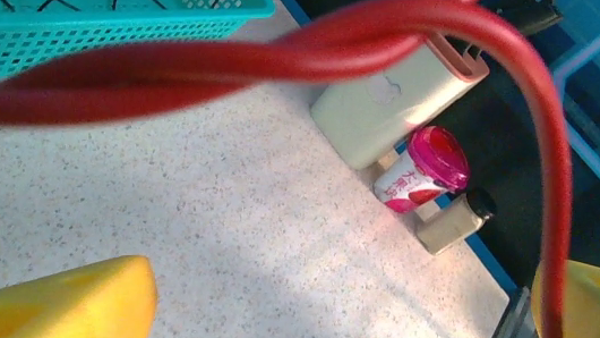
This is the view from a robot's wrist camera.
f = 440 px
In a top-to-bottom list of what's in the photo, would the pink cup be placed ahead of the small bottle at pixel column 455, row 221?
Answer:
yes
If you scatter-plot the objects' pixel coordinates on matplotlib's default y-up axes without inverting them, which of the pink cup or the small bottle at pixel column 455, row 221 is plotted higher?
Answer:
the small bottle
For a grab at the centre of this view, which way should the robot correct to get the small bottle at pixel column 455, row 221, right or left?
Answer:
right
